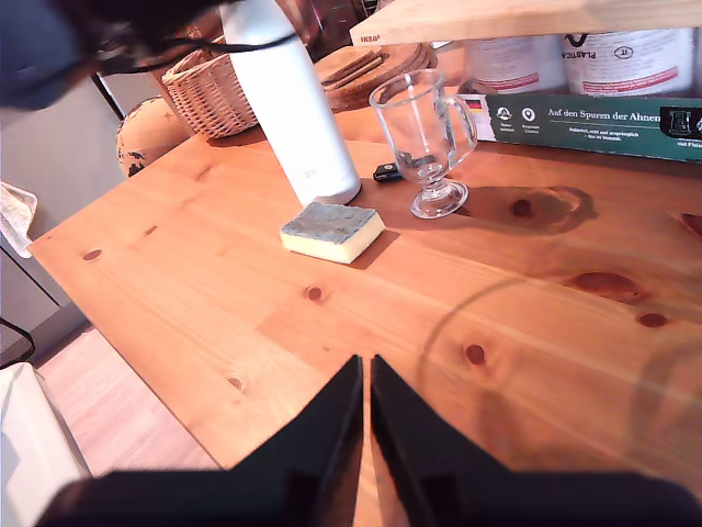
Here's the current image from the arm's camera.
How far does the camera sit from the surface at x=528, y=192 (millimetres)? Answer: 429 millimetres
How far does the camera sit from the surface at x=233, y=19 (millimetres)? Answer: 433 millimetres
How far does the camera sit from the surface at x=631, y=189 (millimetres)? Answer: 385 millimetres
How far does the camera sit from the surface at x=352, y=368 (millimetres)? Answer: 119 millimetres
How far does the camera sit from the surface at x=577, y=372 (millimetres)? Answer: 285 millimetres
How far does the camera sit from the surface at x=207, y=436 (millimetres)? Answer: 351 millimetres
